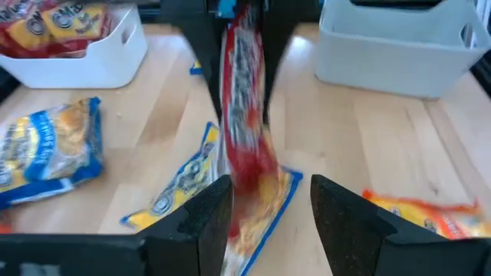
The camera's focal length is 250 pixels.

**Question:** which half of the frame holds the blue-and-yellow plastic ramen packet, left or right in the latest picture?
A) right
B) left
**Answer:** B)

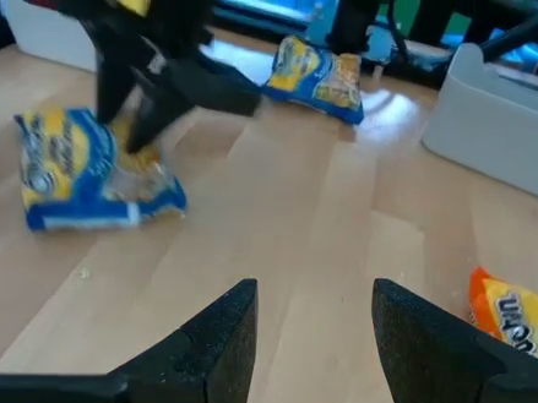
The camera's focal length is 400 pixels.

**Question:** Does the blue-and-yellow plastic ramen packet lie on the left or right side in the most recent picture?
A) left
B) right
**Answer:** A)

